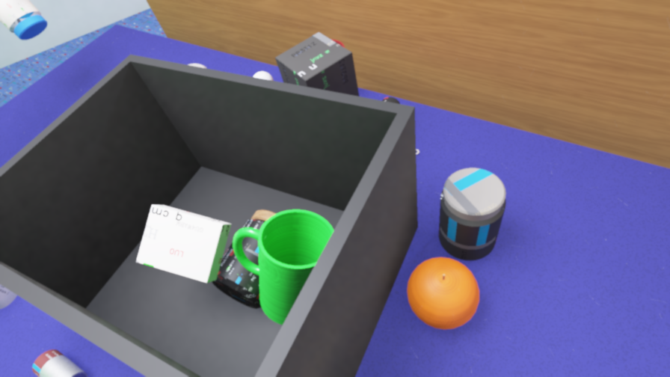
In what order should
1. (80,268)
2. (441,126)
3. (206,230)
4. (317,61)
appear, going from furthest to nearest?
(441,126) > (80,268) > (317,61) > (206,230)

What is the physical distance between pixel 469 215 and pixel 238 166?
1.188 ft

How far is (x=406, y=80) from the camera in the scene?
33.45 inches

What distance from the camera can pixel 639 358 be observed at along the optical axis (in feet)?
1.370

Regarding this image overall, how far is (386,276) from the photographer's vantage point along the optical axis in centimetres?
46.3

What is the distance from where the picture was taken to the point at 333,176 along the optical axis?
0.528 m

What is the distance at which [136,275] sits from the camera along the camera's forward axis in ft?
1.927

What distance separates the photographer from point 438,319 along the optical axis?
0.427 meters

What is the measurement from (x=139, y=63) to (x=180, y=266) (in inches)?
10.77

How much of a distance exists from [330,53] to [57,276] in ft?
1.490

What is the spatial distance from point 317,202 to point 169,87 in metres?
0.259

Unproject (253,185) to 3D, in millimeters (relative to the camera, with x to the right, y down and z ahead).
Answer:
(-132, -5, 654)

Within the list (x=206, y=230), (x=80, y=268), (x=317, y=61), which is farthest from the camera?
(x=80, y=268)

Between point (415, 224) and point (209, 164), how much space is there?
361 mm

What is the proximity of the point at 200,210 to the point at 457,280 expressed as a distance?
1.347 ft

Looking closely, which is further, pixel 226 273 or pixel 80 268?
pixel 80 268

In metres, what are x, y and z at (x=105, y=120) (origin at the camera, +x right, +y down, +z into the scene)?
(-0.298, -0.088, 0.523)

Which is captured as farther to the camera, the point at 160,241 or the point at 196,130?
the point at 196,130

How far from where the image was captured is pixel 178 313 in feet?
1.769

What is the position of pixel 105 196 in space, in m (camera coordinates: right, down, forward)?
(-0.315, 0.011, 0.550)

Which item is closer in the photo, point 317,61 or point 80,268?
point 317,61

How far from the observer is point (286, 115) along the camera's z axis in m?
0.468

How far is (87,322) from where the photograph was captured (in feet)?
1.005
